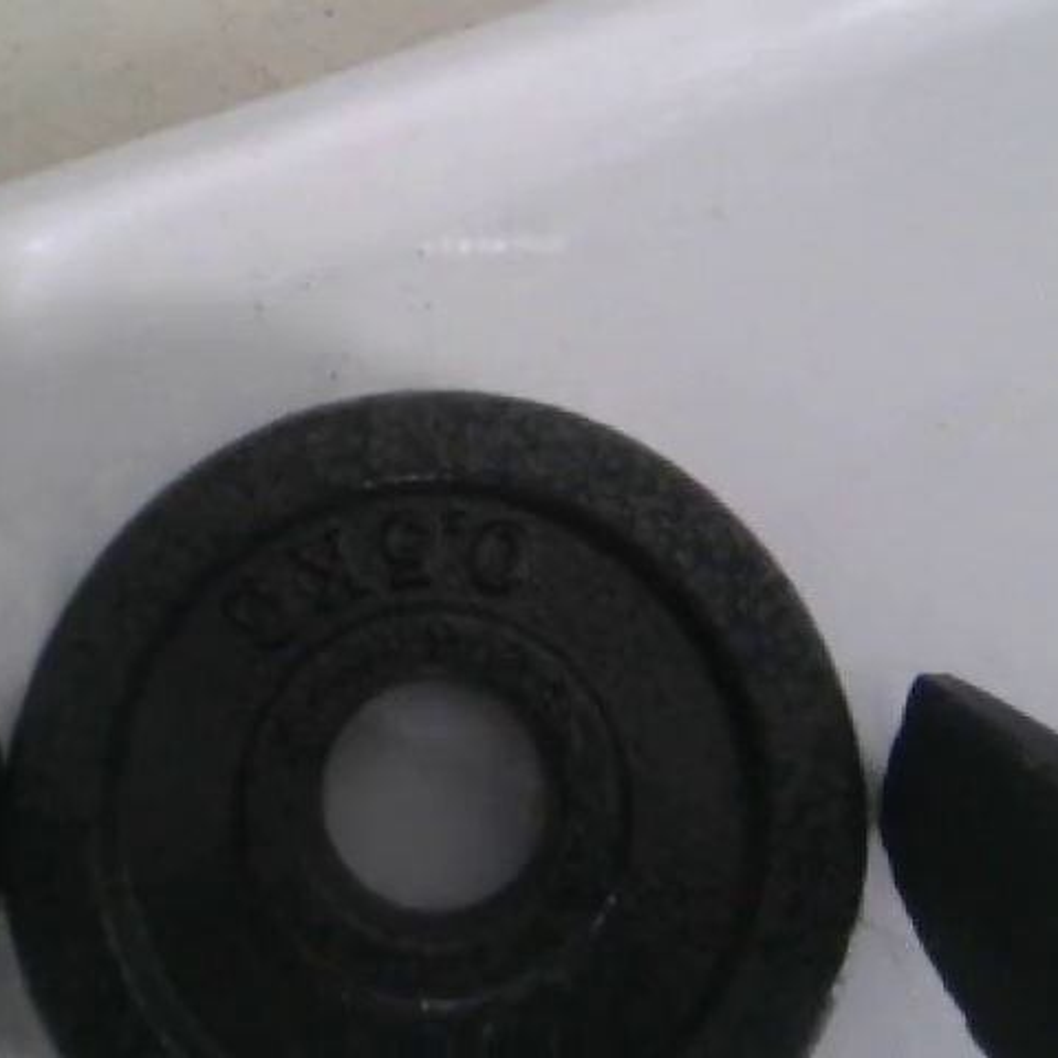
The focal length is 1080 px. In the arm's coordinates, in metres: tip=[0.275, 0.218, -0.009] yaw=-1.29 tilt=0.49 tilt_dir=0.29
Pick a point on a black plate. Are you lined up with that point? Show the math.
Black plate: at (435, 748)
Going straight down, the gripper lands at: (457, 786)
Error right in the picture ≈ -0.002 m
Error up in the picture ≈ 0.004 m
Picture right, in the arm's axes = (cos(yaw), sin(yaw)) = (cos(-1.29), sin(-1.29)) = (0.277, -0.961)
Picture up, in the arm's axes = (-sin(yaw), cos(yaw)) = (0.961, 0.277)
Move = error right * picture right + error up * picture up = -0.002 * (0.277, -0.961) + 0.004 * (0.961, 0.277) = (0.003, 0.003) m
Target = tip + move = (0.275, 0.218) + (0.003, 0.003) = (0.278, 0.221) m
Length of the move = sqrt(0.003^2 + 0.003^2) = 0.004 m
Lined up (within 0.02 m)? 0.004 < 0.02, so yes
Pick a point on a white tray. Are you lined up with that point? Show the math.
White tray: at (627, 267)
Going straight down, the gripper lands at: (457, 786)
Error right in the picture ≈ 0.020 m
Error up in the picture ≈ 0.061 m
Picture right, in the arm's axes = (cos(yaw), sin(yaw)) = (cos(-1.29), sin(-1.29)) = (0.277, -0.961)
Picture up, in the arm's axes = (-sin(yaw), cos(yaw)) = (0.961, 0.277)
Move = error right * picture right + error up * picture up = 0.020 * (0.277, -0.961) + 0.061 * (0.961, 0.277) = (0.064, -0.002) m
Target = tip + move = (0.275, 0.218) + (0.064, -0.002) = (0.339, 0.216) m
Length of the move = sqrt(0.064^2 + (-0.002)^2) = 0.064 m
Lined up (within 0.02 m)? 0.064 >= 0.02, so no
